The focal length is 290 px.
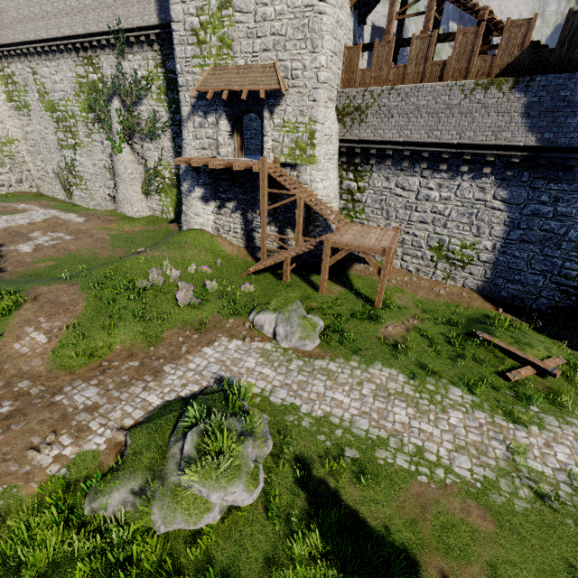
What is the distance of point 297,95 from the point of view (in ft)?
52.0

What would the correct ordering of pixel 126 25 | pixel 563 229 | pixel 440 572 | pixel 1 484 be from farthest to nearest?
pixel 126 25
pixel 563 229
pixel 1 484
pixel 440 572

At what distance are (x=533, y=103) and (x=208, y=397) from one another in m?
17.3

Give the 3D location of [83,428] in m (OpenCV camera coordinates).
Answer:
(-5.87, 3.99, 8.26)

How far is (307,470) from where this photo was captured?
7.61 metres

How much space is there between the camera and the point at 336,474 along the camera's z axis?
24.7 ft

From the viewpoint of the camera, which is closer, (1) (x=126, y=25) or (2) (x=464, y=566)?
(2) (x=464, y=566)

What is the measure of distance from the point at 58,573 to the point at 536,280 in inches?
785

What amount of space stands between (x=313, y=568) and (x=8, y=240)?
27.0 meters

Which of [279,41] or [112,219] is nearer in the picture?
[279,41]

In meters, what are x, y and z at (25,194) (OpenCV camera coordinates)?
(-28.61, -10.26, 31.41)

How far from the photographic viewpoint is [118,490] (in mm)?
6668

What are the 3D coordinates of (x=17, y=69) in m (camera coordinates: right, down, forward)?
(-25.63, -20.69, 27.30)

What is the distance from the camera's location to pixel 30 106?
2855 cm

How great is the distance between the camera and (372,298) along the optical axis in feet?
49.6

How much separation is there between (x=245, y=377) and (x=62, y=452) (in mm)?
5332

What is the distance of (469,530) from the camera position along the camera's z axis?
655cm

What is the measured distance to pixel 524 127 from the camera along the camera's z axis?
498 inches

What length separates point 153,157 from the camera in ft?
82.2

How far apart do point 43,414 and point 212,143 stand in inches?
673

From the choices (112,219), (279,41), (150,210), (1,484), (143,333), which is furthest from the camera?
(150,210)

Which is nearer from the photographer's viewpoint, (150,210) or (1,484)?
(1,484)

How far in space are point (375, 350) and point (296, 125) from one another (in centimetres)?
1310
